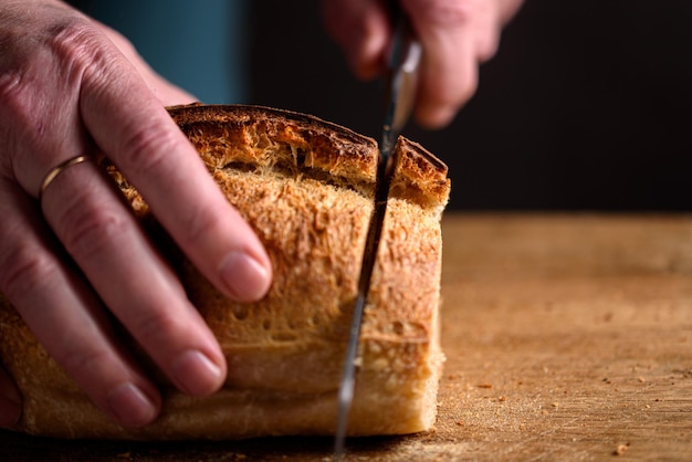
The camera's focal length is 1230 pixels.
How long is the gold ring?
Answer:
0.017 metres
